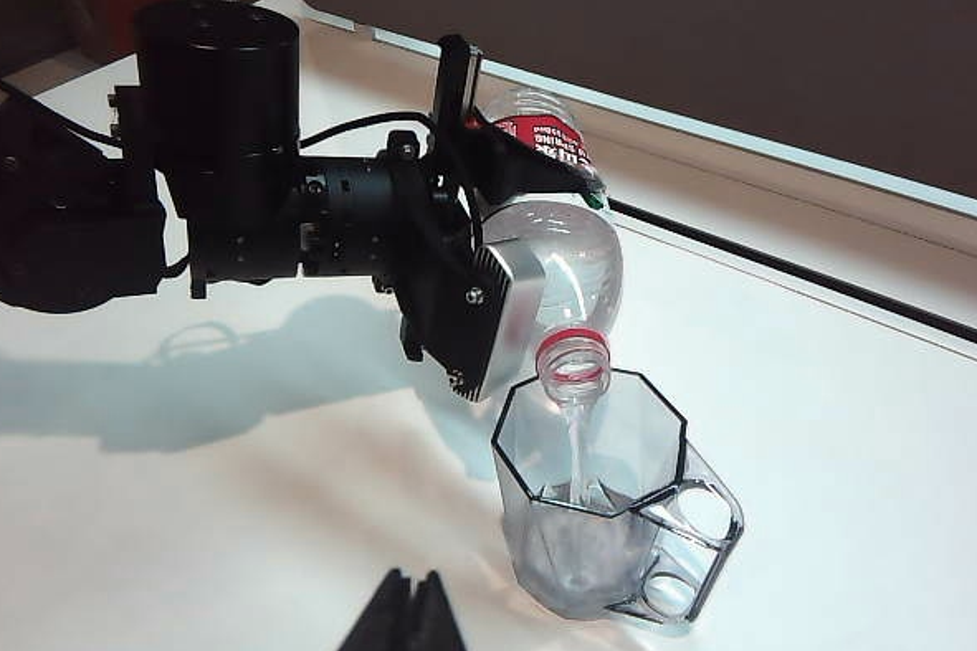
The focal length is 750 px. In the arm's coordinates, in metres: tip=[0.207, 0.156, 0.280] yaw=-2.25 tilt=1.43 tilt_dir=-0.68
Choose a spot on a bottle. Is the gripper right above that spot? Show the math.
Bottle: at (576, 256)
Going straight down, the gripper lands: below the picture
Error right in the picture ~ 0.040 m
Error up in the picture ~ 0.201 m
Picture right, in the arm's axes = (cos(yaw), sin(yaw)) = (cos(-2.25), sin(-2.25)) = (-0.628, -0.778)
Picture up, in the arm's axes = (-sin(yaw), cos(yaw)) = (0.778, -0.628)
Move = error right * picture right + error up * picture up = 0.040 * (-0.628, -0.778) + 0.201 * (0.778, -0.628) = (0.131, -0.157) m
Goal = tip + move = (0.207, 0.156) + (0.131, -0.157) = (0.338, -0.001) m
Distance to move = sqrt(0.131**2 + (-0.157)**2) = 0.204 m
Lined up (within 0.02 m)? 0.204 >= 0.02, so no
